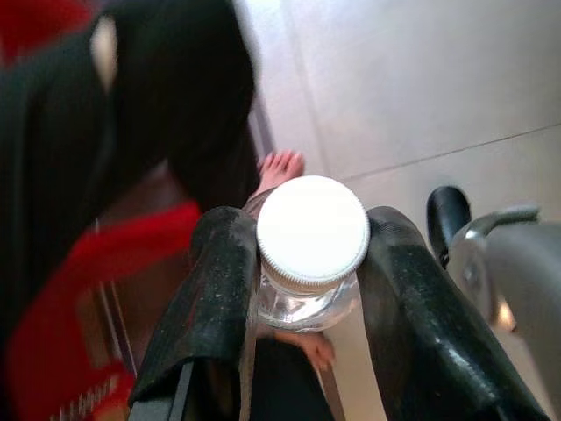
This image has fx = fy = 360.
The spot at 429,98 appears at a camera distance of 621 mm.
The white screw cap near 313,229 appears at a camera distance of 86 mm.
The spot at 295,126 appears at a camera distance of 682 mm.
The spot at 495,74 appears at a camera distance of 595 mm.
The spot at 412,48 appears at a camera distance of 622 mm.
